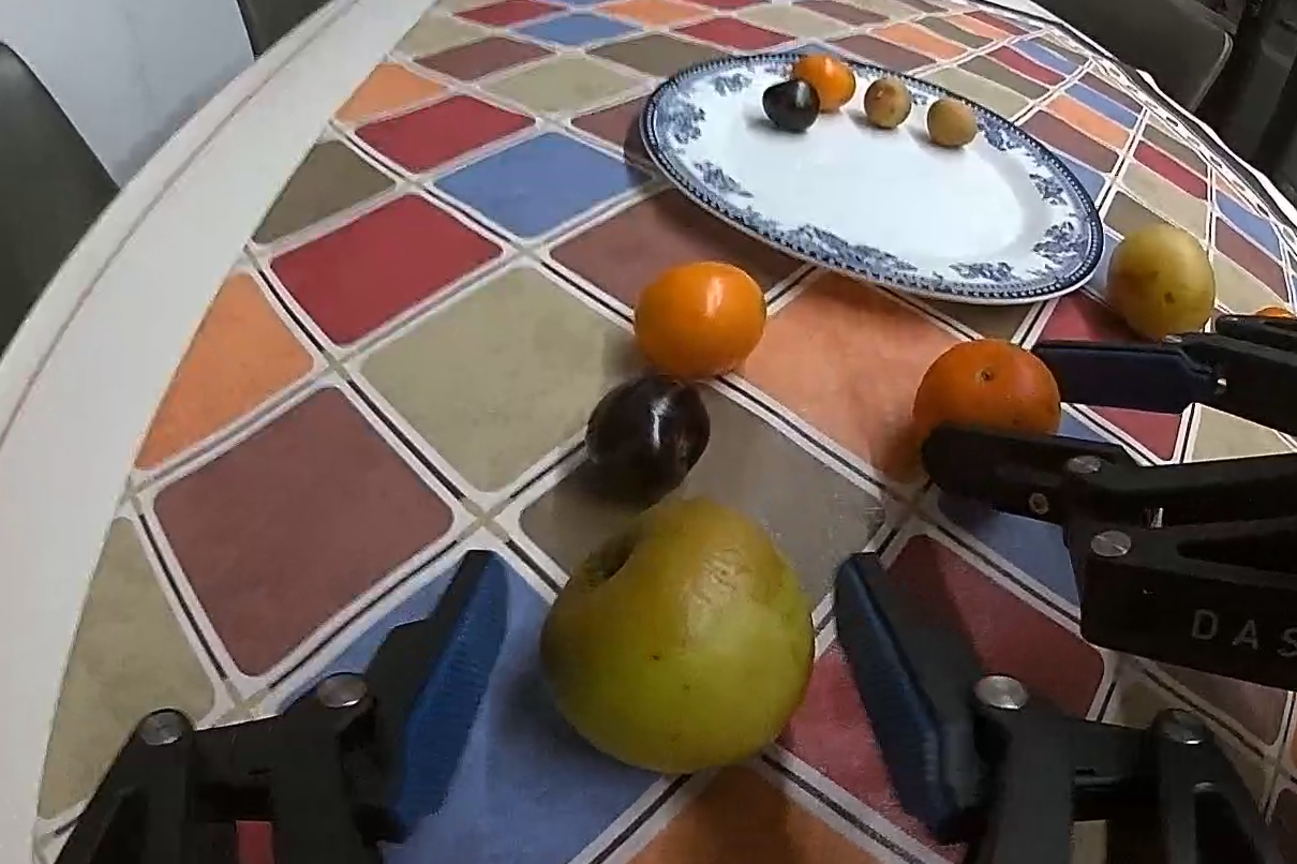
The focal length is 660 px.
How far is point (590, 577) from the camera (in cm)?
10.9
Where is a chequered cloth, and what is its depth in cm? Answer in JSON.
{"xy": [485, 375], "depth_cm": 18.4}
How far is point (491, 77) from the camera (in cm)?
32.8
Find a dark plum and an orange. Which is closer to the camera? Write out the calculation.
Dark plum: at (647, 429), depth ≈ 14.7 cm
Orange: at (699, 318), depth ≈ 17.1 cm
Depths: 14.7 < 17.1
Closer to the camera: dark plum
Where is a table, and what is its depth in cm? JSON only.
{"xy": [174, 311], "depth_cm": 19.3}
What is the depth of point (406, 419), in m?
0.172
